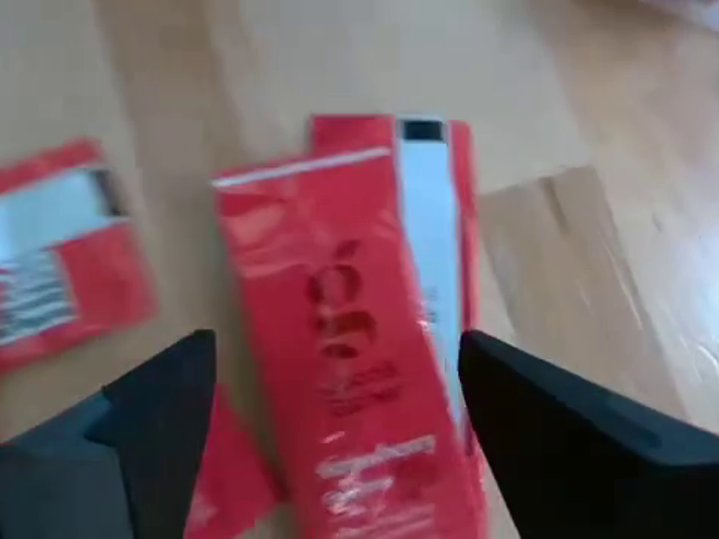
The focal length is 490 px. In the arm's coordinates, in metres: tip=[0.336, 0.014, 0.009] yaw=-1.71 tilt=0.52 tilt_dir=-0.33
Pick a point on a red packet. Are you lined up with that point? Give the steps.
Red packet: pixel (340, 316)
Spot straight below the gripper: (334, 352)
Offset right in the image ≈ 0.002 m
Offset up in the image ≈ 0.009 m
Image right, in the arm's axes = (cos(yaw), sin(yaw)) = (cos(-1.71), sin(-1.71)) = (-0.139, -0.990)
Image up, in the arm's axes = (-sin(yaw), cos(yaw)) = (0.990, -0.139)
Move = offset right · image right + offset up · image up = 0.002 · (-0.139, -0.990) + 0.009 · (0.990, -0.139) = (0.009, -0.003) m
New position = tip + move = (0.336, 0.014) + (0.009, -0.003) = (0.345, 0.011) m
Length of the move = √(0.009² + (-0.003)²) = 0.009 m
Lined up (within 0.02 m)? 0.009 < 0.02, so yes
